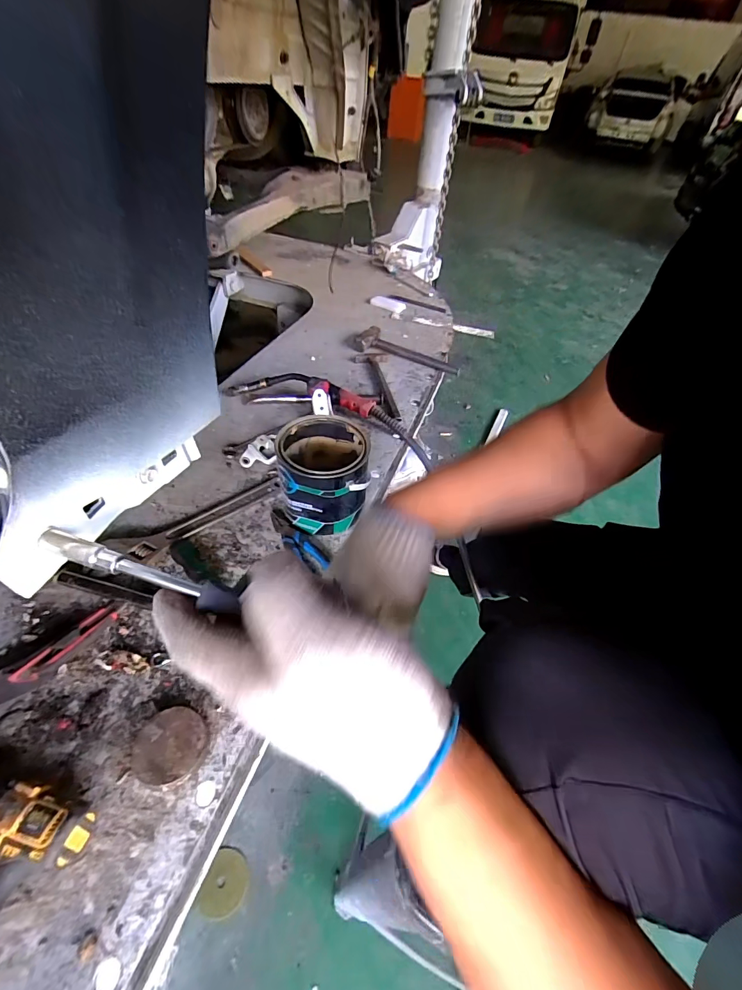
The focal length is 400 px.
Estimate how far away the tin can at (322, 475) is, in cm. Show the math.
Opposite edges: (322, 415), (322, 536)
Physical size parallel to the image plane ≈ 21.6 cm
Apparent size = 536 - 415 = 121 px
Depth = focal length × physical size / apparent size = 400 × 21.6 / 121 = 71.4 cm
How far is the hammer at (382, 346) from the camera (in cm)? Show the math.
Opposite edges: (352, 342), (458, 369)
Physical size parallel to the image plane ≈ 32.3 cm
Apparent size = √((458 - 352)² + (369 - 342)²) = 109 px
Depth = focal length × physical size / apparent size = 400 × 32.3 / 109 = 118.5 cm
